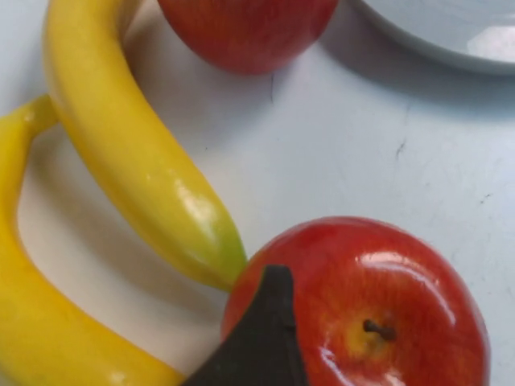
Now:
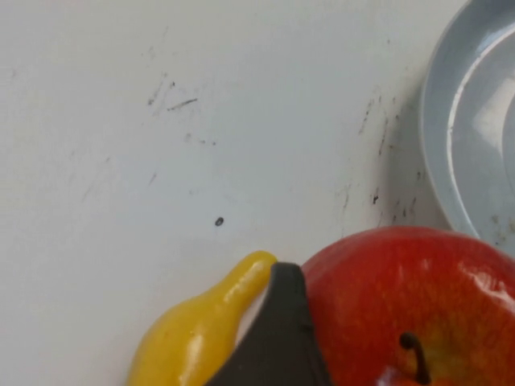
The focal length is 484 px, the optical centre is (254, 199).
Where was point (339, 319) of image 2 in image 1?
moved
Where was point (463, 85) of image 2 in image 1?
out of view
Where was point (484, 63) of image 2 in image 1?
out of view
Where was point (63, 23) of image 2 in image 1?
out of view
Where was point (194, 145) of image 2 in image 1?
out of view
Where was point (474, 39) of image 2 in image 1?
out of view
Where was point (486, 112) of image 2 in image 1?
out of view
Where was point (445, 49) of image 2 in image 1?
out of view
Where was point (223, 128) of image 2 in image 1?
out of view
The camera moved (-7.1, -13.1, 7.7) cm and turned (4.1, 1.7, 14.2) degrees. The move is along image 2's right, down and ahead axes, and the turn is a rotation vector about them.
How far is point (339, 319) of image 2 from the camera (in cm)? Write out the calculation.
Same point in image 1: it moved, so can't triangulate
Depth ≈ 10.0 cm
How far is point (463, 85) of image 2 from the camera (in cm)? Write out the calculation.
Same point in image 1: out of view, so can't triangulate
Depth ≈ 20.7 cm
